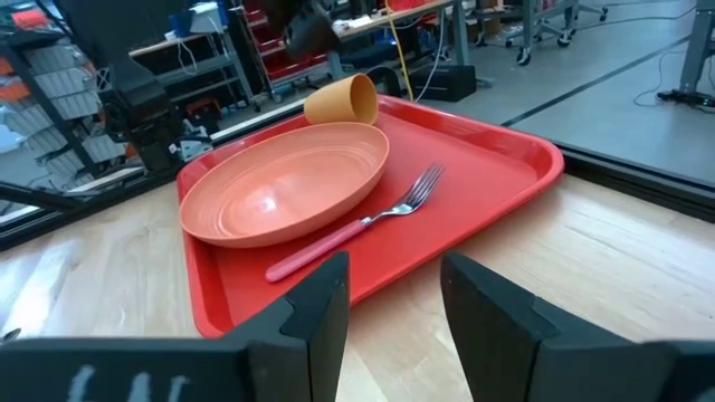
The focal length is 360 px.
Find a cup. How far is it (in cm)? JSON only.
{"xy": [343, 102], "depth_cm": 50.7}
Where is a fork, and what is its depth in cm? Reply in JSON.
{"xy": [410, 201], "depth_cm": 35.2}
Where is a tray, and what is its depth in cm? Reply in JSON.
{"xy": [503, 163], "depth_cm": 37.5}
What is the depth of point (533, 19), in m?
3.178
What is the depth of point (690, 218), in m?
0.256
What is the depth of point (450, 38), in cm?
346.0
